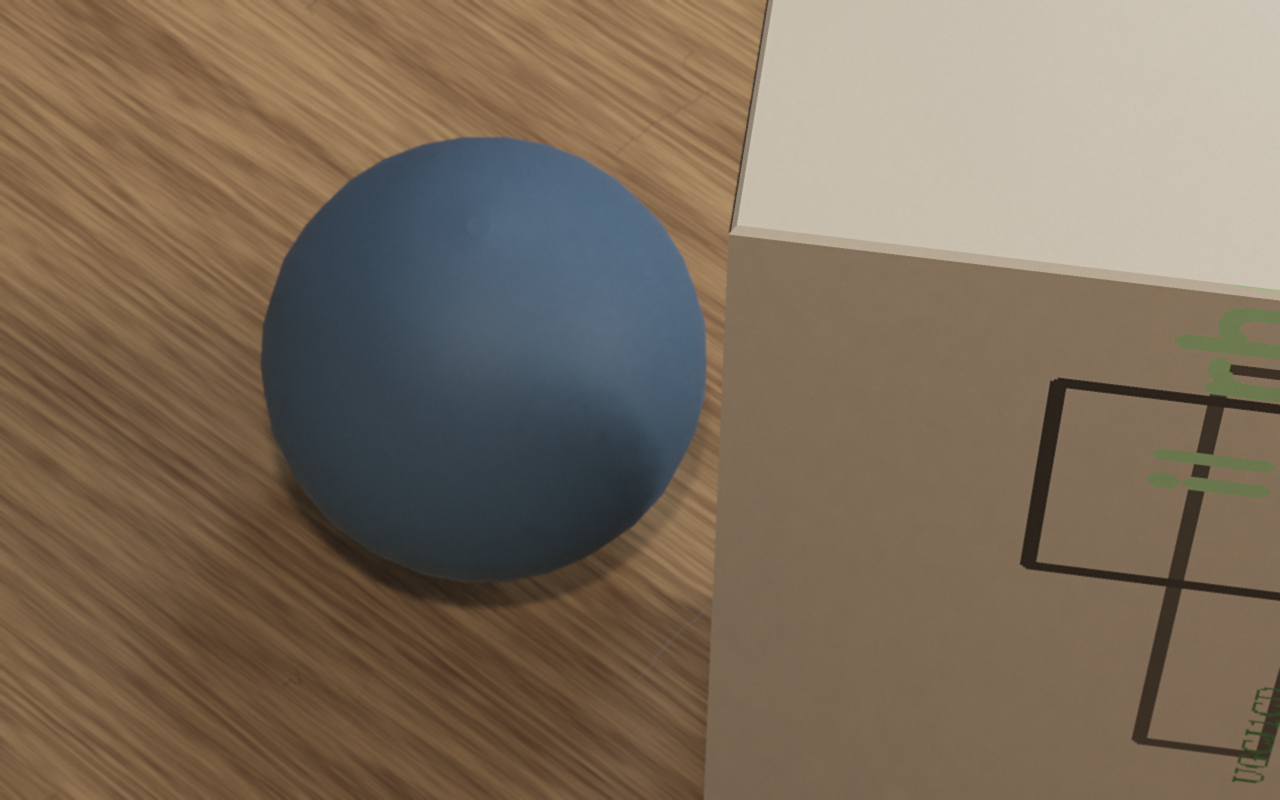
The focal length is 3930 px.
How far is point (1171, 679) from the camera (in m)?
0.493
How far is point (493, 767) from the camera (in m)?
0.587
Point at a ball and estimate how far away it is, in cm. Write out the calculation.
Position in the image: (484, 359)
Opposite edges: (261, 360), (705, 360)
Span in pixels = 705 - 261 = 444 px
Actual span ≈ 6.5 cm
Depth = focal length × actual span / span in pixels = 3930 × 6.5 / 444 = 57.5 cm
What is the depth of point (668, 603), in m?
0.603
